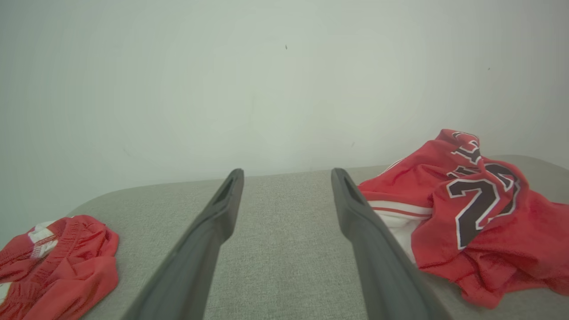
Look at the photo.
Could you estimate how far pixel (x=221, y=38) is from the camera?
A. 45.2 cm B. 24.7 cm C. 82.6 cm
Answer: A
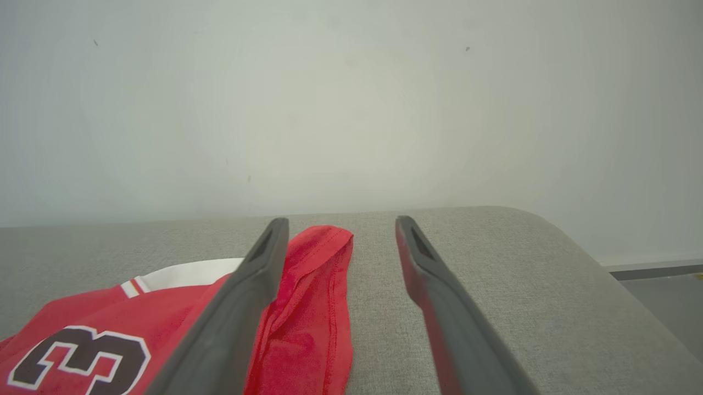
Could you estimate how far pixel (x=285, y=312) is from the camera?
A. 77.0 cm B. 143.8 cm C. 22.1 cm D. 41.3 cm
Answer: C
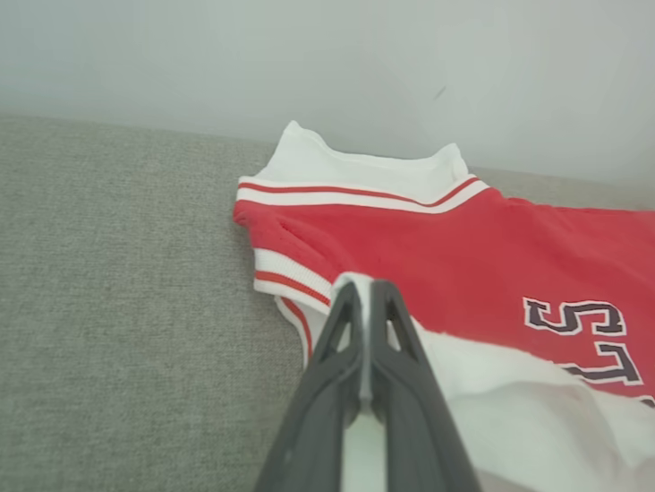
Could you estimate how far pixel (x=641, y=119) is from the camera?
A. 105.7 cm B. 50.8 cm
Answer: B
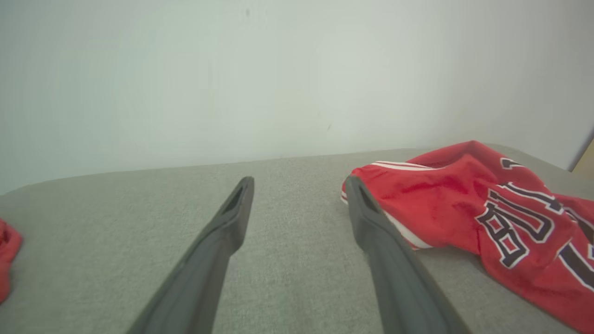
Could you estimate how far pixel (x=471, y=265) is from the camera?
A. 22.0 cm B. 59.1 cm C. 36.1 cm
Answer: A
